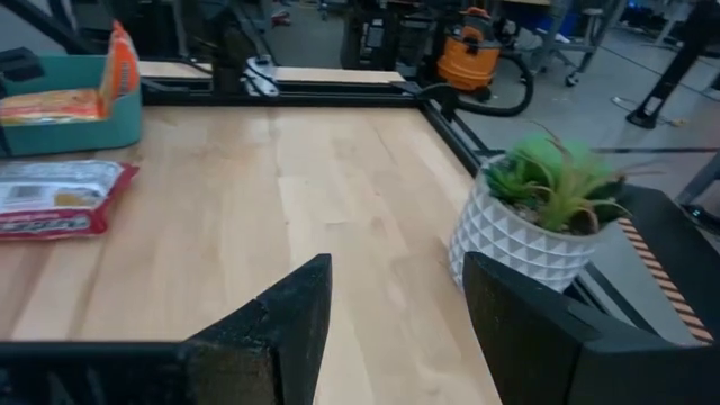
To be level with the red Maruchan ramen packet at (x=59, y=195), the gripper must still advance twenty-five centimetres.
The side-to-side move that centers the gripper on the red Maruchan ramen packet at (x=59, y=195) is thirty-two centimetres to the left.
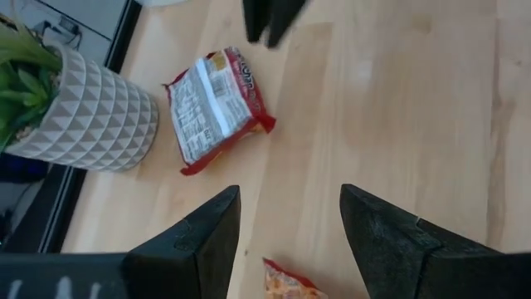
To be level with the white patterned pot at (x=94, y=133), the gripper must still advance eighteen centimetres.
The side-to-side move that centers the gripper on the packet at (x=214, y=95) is seven centimetres to the left.
